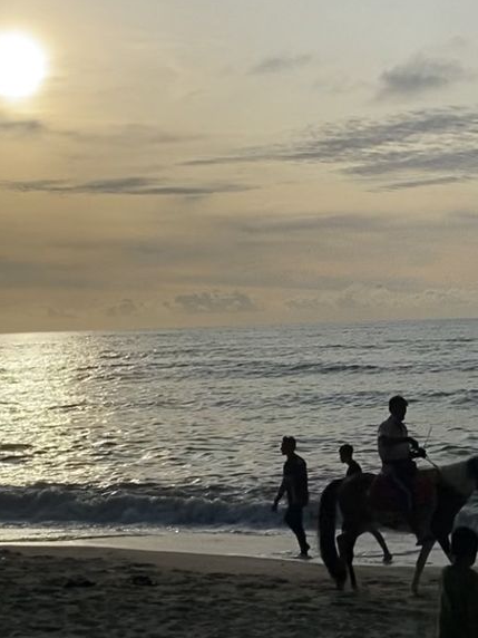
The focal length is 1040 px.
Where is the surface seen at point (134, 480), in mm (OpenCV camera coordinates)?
(-2670, 4096, 26742)

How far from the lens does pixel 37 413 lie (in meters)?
50.5

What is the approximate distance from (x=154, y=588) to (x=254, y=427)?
26.0 metres

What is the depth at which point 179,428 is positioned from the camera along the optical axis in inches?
1567

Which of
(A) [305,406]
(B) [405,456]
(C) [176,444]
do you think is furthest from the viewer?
(A) [305,406]

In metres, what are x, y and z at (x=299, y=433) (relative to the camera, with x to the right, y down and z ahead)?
(2.16, 4.11, 37.91)

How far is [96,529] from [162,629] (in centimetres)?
1121

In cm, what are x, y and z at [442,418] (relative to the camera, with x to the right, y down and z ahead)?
(806, 393, 4173)

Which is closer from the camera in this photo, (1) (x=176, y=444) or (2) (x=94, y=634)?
(2) (x=94, y=634)

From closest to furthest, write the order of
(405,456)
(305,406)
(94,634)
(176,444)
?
(94,634) → (405,456) → (176,444) → (305,406)

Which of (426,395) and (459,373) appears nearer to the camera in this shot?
(426,395)

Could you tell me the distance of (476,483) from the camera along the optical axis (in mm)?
12435

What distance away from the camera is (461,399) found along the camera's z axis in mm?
47812

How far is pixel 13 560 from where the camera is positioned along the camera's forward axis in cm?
1561

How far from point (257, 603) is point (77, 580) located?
2651 millimetres

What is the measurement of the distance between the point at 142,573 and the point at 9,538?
267 inches

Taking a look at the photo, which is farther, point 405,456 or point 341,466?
point 341,466

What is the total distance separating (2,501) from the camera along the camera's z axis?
25.0 metres

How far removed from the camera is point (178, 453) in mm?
32167

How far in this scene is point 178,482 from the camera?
2591 centimetres

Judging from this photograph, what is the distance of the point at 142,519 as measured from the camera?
907 inches

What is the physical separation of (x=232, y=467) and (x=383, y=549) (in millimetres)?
12428

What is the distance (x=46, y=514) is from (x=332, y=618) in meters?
13.5
